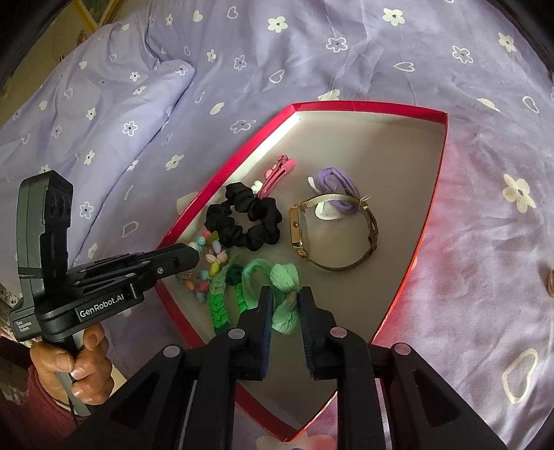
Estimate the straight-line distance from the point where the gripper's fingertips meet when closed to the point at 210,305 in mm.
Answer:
60

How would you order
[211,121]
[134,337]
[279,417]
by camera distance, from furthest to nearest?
[211,121] > [134,337] > [279,417]

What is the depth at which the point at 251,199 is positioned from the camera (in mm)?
185

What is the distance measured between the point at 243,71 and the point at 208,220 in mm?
412

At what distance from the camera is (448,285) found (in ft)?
0.331

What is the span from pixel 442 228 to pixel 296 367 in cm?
13.6

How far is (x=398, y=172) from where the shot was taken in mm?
158

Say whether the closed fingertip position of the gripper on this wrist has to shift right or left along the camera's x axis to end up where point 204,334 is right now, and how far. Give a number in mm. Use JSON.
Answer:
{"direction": "left", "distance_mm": 62}

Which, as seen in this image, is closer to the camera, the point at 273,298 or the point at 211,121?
the point at 273,298

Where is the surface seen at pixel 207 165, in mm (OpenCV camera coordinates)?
(-106, -105, 282)

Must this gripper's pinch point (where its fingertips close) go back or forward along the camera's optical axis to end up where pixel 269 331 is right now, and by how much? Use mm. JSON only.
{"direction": "back", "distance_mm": 42}

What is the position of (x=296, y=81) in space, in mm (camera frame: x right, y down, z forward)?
(28, -279, 307)

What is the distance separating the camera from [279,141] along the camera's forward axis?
10.23 inches

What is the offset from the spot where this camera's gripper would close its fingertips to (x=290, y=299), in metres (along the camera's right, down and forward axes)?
(0.004, -0.001, -0.010)

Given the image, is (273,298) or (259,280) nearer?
(273,298)

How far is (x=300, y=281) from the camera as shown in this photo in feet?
0.475

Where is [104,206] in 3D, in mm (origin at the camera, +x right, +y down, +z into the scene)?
(-449, -81, 400)

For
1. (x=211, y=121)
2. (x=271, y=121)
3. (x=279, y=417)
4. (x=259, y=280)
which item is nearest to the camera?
(x=279, y=417)

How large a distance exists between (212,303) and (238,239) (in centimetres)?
5.8

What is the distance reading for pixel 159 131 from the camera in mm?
488

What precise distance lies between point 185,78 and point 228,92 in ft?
0.822

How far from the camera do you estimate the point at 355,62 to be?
0.260 meters

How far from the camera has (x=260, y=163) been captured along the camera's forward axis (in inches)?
9.83

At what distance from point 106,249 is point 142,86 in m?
0.509

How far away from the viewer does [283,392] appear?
10.4cm

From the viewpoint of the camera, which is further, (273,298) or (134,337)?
(134,337)

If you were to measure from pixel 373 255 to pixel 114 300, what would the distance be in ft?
0.539
